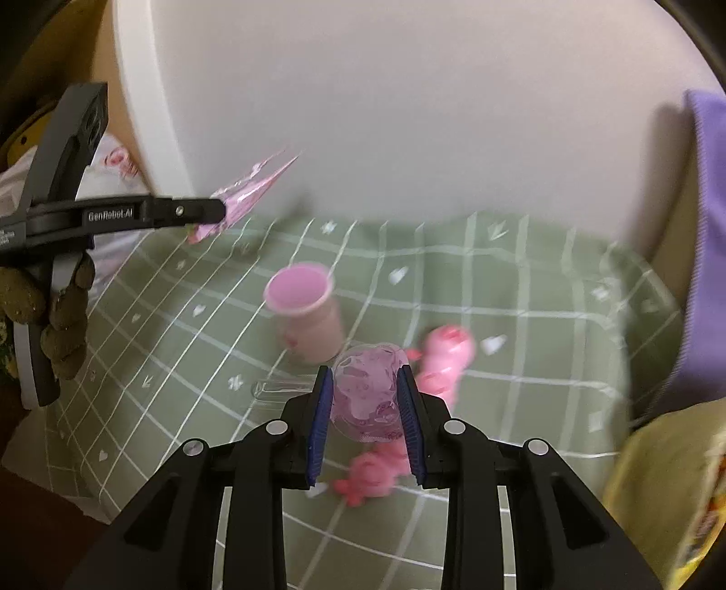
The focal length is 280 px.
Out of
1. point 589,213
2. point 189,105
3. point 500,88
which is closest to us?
point 500,88

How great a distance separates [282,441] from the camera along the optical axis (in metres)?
0.071

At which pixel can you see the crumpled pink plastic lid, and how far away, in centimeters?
(367,390), 12.9 centimeters

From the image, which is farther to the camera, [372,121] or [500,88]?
[372,121]

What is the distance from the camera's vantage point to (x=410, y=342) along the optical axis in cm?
22.2

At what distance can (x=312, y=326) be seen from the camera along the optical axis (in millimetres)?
194

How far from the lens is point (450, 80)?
14.3cm

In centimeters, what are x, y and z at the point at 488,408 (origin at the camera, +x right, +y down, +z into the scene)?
(9.4, 7.3, 17.7)

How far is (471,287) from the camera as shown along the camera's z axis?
0.219 metres

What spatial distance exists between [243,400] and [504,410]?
0.696 feet

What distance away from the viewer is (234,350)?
0.825ft

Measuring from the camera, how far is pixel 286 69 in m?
0.170

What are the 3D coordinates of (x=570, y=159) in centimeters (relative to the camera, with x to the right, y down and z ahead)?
(16.4, -11.4, 14.8)

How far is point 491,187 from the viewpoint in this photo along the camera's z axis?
0.205 meters

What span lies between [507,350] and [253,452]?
0.188m

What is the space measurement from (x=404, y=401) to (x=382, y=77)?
21.5cm

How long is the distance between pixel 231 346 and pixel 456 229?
0.800 feet

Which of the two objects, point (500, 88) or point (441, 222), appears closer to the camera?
point (500, 88)
